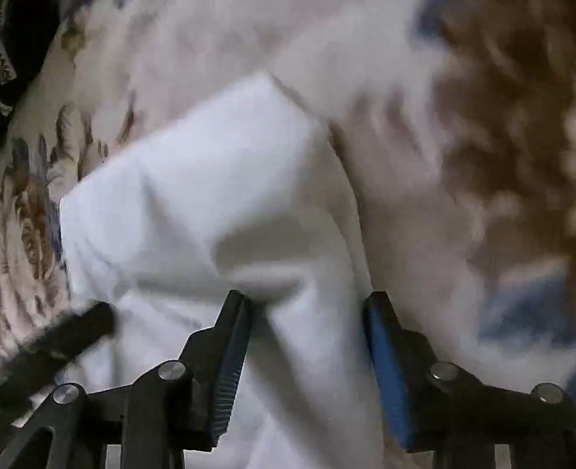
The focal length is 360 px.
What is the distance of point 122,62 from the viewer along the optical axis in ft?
0.632

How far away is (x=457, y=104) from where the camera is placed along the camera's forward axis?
0.376ft

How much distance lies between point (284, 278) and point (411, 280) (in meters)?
0.048

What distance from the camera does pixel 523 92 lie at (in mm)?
100

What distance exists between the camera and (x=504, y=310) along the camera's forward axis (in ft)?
0.379

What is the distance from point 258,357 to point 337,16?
13.6cm

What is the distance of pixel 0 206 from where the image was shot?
31.3cm

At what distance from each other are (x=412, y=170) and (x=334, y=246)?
0.041 m

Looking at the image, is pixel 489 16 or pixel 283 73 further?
pixel 283 73

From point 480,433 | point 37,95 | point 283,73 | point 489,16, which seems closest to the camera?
point 480,433

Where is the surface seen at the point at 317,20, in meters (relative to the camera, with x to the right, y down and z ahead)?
(0.012, -0.089, 0.136)

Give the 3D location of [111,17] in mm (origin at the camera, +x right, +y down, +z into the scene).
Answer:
(-122, -143, 197)

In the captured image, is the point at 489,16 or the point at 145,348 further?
the point at 145,348

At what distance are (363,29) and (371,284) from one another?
0.321 feet

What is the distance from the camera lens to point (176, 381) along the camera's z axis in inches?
3.01

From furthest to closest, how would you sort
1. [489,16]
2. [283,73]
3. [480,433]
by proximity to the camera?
[283,73] > [489,16] > [480,433]

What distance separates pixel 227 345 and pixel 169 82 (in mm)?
142

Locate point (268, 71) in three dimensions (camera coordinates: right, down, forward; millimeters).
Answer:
(-9, -70, 149)

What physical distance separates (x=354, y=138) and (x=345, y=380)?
0.088 m

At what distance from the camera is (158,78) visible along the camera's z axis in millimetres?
179

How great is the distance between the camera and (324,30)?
0.445 ft

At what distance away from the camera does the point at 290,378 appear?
0.397 ft

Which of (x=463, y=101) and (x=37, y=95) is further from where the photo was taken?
(x=37, y=95)
